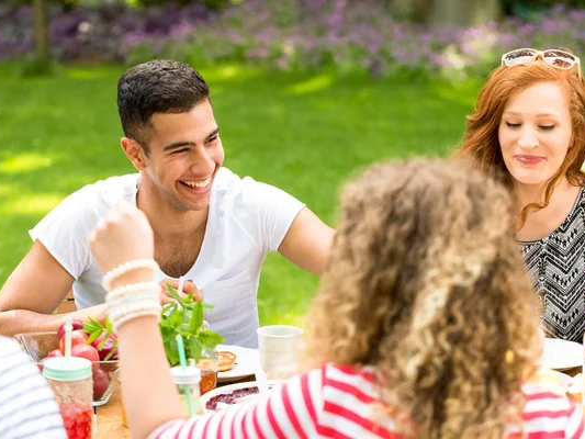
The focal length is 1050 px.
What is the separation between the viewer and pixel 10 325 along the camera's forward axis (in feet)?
11.4

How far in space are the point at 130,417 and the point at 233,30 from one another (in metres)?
13.6

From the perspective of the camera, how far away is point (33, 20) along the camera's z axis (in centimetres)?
1700

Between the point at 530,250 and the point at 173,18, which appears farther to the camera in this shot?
the point at 173,18

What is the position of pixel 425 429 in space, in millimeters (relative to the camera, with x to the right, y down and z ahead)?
(231, 365, 1815)

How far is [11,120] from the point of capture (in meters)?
12.0

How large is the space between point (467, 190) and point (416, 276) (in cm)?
18

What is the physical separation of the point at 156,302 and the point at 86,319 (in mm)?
1150

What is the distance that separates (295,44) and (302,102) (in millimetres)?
2014

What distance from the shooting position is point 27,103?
12867mm

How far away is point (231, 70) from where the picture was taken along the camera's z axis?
1432 cm

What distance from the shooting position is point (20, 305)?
139 inches

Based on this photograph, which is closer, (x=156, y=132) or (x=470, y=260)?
(x=470, y=260)

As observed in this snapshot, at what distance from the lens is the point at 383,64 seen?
547 inches

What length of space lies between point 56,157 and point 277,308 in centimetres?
449

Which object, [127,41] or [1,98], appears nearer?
[1,98]

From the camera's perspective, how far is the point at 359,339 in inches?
73.1

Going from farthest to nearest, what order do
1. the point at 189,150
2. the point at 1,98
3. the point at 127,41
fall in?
the point at 127,41
the point at 1,98
the point at 189,150

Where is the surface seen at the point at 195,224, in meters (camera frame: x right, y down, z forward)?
(-0.36, 0.02, 3.89)

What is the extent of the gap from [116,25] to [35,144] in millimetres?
5923

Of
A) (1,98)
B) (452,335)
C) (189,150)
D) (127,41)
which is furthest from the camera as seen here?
(127,41)

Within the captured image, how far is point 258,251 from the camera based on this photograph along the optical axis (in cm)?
394

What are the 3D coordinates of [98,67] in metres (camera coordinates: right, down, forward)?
(-2.91, -2.28, 15.66)
